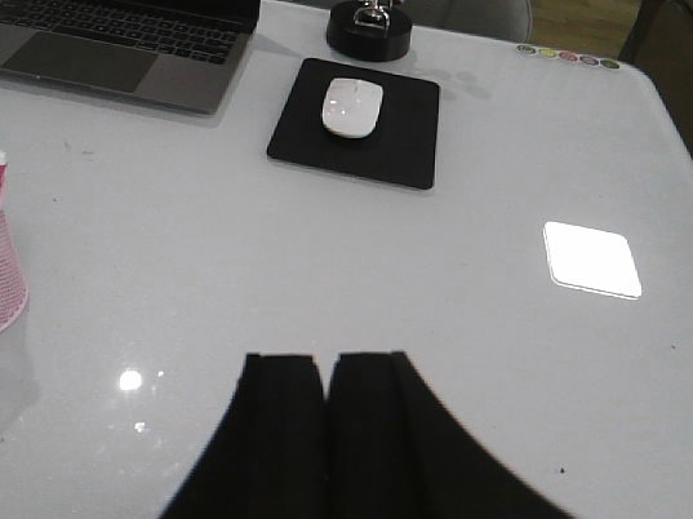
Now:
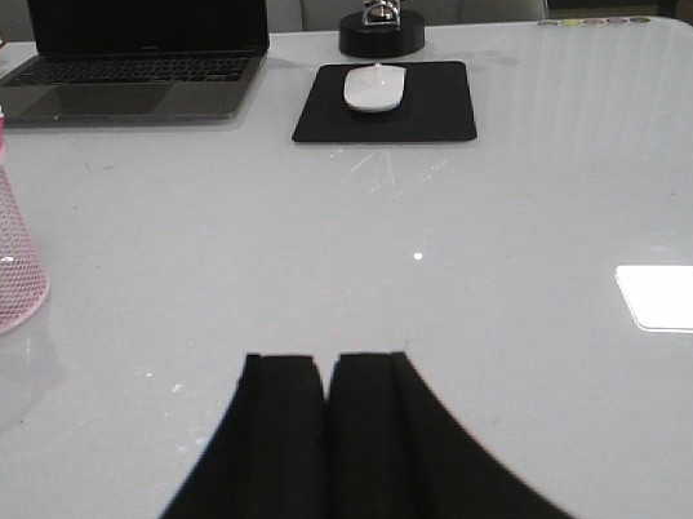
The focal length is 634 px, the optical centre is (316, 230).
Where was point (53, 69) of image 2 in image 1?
[36, 4]
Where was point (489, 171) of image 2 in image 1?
[436, 228]
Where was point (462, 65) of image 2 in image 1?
[437, 89]
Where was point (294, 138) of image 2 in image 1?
[269, 152]
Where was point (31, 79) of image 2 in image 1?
[12, 14]
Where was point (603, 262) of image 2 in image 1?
[507, 351]
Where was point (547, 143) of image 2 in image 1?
[492, 206]
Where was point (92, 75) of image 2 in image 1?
[76, 23]
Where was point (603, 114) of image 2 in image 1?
[547, 179]
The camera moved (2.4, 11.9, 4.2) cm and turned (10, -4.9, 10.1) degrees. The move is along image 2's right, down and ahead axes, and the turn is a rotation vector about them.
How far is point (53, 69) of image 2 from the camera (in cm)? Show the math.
Same point in image 1: (36, 4)
Lens distortion: small
Without the rotation = (36, 4) rotated by (-10, 4.9, -10.1) degrees = (85, 171)
Disparity in y = 171 - 69 = 102 px
Pixels from centre = 171 - 230 = -59 px
Depth = (focal length × move down - pixels from centre × move ahead) / disparity = (634 × 11.9 - (-59) × 4.2) / 102 = (7544.6 - (-247.8)) / 102 = 7792.4 / 102 = 76.4 cm
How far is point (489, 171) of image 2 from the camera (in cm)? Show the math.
Same point in image 1: (436, 228)
Lens distortion: small
Without the rotation = (436, 228) rotated by (-10, 4.9, -10.1) degrees = (503, 314)
Disparity in y = 314 - 171 = 143 px
Pixels from centre = 314 - 230 = 84 px
Depth = (focal length × move down - pixels from centre × move ahead) / disparity = (634 × 11.9 - 84 × 4.2) / 143 = (7544.6 - 352.8) / 143 = 7191.8 / 143 = 50.3 cm
